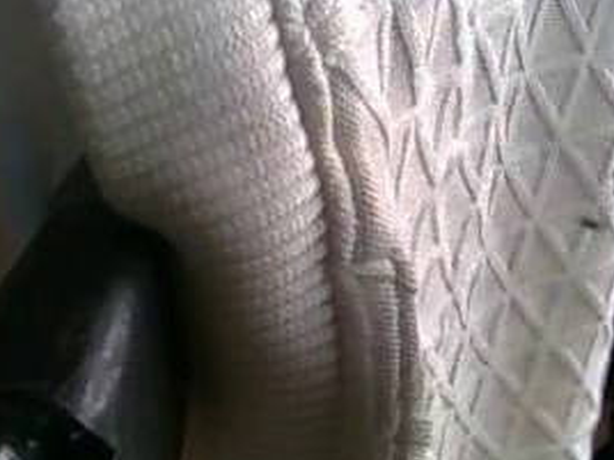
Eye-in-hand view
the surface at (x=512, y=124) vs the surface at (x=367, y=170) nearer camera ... the surface at (x=367, y=170)
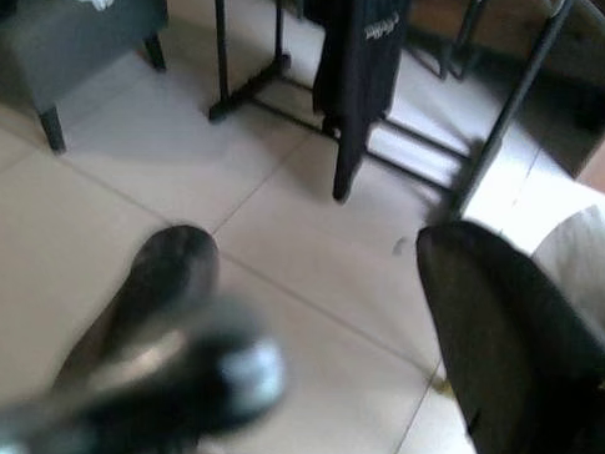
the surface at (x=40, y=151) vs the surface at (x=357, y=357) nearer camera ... the surface at (x=357, y=357)
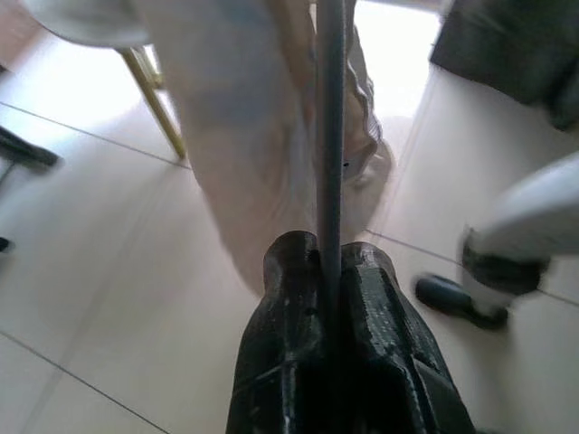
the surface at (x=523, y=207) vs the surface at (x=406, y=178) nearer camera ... the surface at (x=523, y=207)
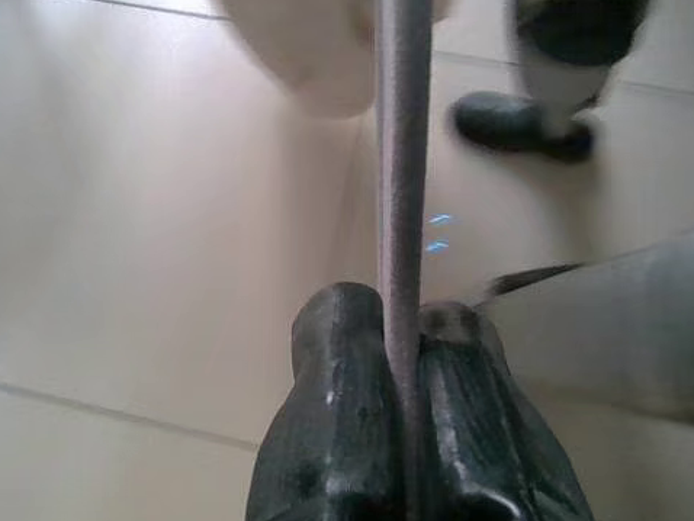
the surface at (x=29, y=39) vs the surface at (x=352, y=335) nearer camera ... the surface at (x=352, y=335)
